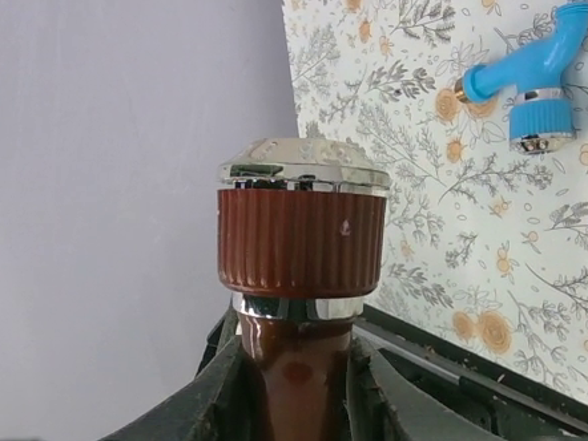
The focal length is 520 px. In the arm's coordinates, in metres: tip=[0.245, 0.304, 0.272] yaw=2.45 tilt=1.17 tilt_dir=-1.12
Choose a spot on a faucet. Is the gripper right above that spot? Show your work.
Faucet: pixel (542, 113)
Where the gripper would land: right of the picture
Gap right in the picture ≈ -0.129 m
Gap up in the picture ≈ 0.028 m
Picture right, in the arm's axes = (cos(yaw), sin(yaw)) = (cos(2.45), sin(2.45)) = (-0.770, 0.638)
Picture up, in the arm's axes = (-sin(yaw), cos(yaw)) = (-0.638, -0.770)
Move = gap right · picture right + gap up · picture up = -0.129 · (-0.770, 0.638) + 0.028 · (-0.638, -0.770) = (0.081, -0.104) m
New position = tip + move = (0.245, 0.304) + (0.081, -0.104) = (0.326, 0.200) m
Distance to move = √(0.081² + (-0.104)²) = 0.132 m
Lined up (within 0.02 m)? 0.132 ≥ 0.02, so no
